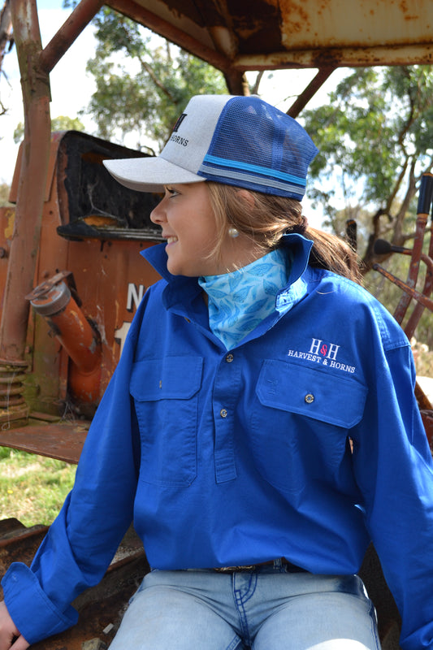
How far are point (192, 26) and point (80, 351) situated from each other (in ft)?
6.20

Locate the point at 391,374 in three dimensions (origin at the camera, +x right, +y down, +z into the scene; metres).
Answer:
(0.40, 0.11, 1.43)

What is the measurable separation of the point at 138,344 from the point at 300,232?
53cm

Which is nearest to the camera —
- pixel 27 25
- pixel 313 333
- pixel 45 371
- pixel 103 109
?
pixel 313 333

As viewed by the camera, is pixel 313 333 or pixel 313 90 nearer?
pixel 313 333

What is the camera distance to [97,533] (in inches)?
62.7

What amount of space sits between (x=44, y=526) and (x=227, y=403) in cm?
108

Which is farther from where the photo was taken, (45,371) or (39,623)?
(45,371)

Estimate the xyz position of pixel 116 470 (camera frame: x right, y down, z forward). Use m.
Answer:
(-0.26, 0.38, 1.61)

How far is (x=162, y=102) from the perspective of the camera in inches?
455

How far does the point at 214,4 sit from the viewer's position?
3.31 metres

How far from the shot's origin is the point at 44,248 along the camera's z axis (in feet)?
11.3

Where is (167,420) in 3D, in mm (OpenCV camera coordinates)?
(-119, 234, 1524)

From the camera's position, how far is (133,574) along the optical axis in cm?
207

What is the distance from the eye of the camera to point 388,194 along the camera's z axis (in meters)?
10.1

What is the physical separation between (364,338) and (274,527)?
49 cm

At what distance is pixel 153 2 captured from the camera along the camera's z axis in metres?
3.21

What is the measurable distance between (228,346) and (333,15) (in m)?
2.43

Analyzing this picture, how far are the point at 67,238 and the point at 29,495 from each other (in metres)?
1.79

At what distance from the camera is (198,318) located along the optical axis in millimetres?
1601

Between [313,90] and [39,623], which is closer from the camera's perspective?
[39,623]

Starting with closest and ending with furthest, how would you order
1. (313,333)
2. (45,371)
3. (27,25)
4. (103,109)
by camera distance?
(313,333) → (27,25) → (45,371) → (103,109)

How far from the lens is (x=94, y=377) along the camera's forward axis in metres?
3.26
